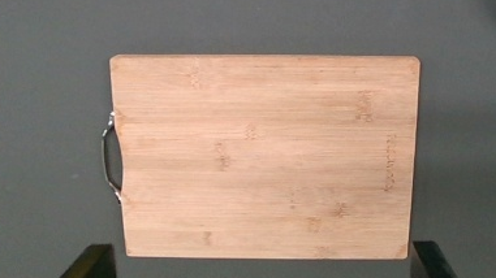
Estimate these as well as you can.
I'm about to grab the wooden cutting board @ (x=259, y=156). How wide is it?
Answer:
About 32.5 cm across.
